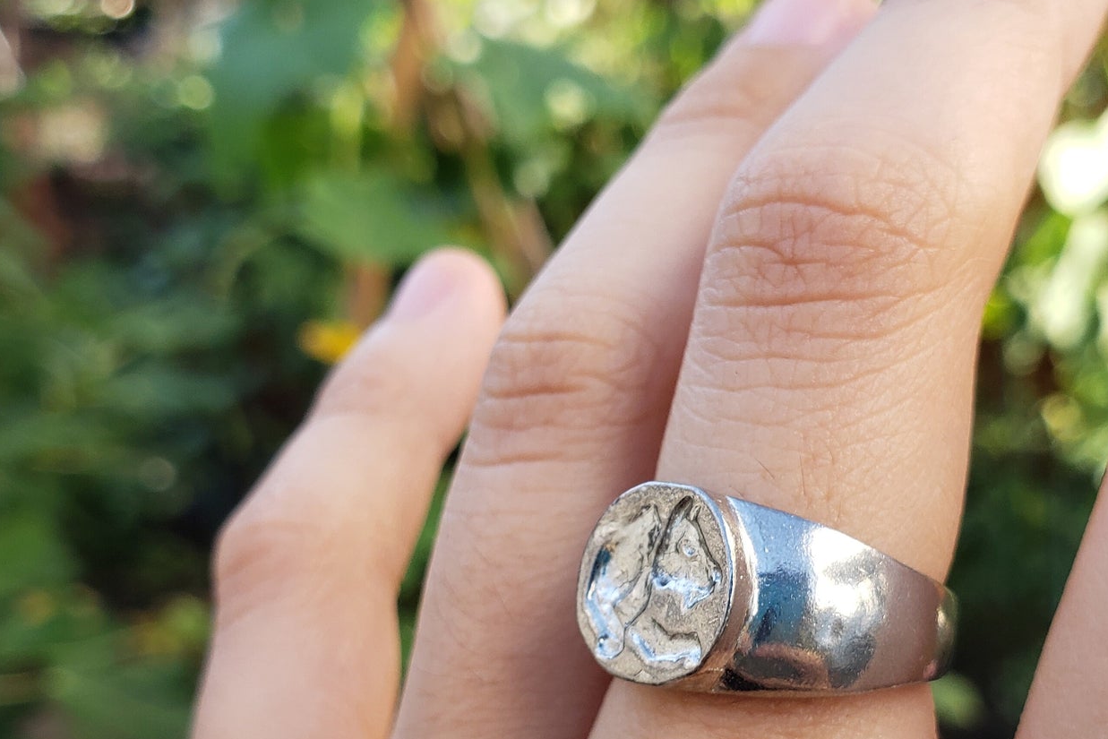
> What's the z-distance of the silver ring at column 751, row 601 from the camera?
Looks like 3.8in.
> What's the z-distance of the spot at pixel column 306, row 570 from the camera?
Looks like 5.3in.
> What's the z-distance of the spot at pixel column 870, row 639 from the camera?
Looks like 3.9in.
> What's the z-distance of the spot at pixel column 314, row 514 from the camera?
Looks like 5.4in.
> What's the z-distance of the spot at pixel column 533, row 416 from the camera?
Looks like 4.5in.
